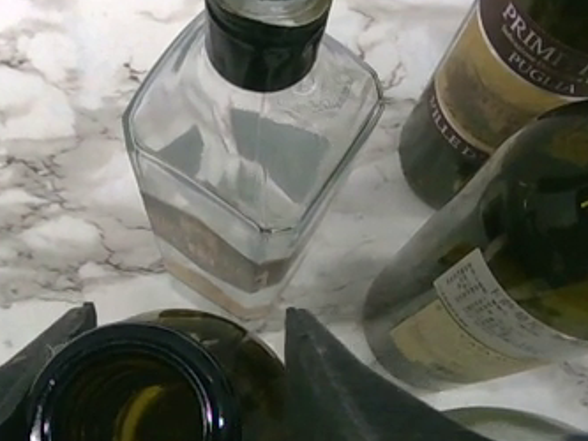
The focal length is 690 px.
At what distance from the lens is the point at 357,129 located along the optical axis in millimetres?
212

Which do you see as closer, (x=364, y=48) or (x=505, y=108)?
(x=505, y=108)

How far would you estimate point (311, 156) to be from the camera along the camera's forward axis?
0.659ft

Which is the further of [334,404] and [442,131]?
[442,131]

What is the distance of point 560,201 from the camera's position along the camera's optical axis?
0.648 feet

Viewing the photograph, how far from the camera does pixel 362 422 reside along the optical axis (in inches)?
3.39

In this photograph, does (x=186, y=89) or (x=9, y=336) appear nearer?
(x=186, y=89)

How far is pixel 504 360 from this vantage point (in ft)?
0.86

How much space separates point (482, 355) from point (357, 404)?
7.43 inches

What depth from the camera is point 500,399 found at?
383 mm

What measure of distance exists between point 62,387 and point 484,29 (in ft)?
0.79

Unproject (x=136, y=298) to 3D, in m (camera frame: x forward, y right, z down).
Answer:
(0.378, -0.088, 0.044)

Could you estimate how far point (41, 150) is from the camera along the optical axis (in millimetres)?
400

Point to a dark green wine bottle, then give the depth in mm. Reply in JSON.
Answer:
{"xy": [135, 427], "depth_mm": 103}

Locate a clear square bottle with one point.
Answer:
(249, 145)

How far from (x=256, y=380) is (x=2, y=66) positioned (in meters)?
0.33

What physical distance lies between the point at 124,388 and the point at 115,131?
1.087ft

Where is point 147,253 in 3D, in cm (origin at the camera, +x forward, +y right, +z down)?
(38.7, -8.4, 1.9)

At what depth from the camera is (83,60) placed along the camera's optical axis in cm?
42.3
